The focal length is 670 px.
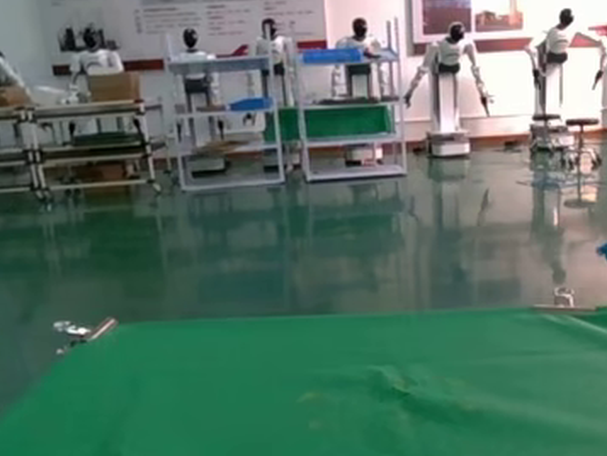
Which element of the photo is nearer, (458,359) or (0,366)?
(458,359)

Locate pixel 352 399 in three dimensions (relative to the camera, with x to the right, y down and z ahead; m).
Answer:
(0.051, 0.177, 0.681)

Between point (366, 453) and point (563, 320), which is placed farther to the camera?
point (563, 320)

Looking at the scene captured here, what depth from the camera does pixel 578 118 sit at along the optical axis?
216.94 inches

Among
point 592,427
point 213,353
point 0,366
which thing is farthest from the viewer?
point 0,366

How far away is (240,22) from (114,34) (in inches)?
41.41

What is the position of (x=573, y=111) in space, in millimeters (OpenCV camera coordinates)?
(2331, -1005, 5629)

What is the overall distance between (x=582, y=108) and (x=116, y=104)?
12.563 ft

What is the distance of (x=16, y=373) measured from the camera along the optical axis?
2.62m

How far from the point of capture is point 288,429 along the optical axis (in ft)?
2.10

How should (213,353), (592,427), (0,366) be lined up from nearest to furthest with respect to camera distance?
(592,427)
(213,353)
(0,366)

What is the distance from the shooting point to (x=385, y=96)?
17.084 ft

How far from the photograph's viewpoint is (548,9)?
5681 millimetres

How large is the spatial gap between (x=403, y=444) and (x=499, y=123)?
5718mm

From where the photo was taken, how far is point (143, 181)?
5311 millimetres

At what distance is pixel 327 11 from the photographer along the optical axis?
574.1cm

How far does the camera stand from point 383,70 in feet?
17.39

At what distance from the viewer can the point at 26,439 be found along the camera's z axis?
66.6 centimetres

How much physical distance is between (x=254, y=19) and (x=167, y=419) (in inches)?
214.15

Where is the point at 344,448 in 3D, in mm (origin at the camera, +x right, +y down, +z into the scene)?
(37, 201, 598)

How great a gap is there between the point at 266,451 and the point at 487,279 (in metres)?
2.59

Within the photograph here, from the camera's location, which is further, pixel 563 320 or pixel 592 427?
pixel 563 320

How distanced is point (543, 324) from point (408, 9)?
534.8 centimetres
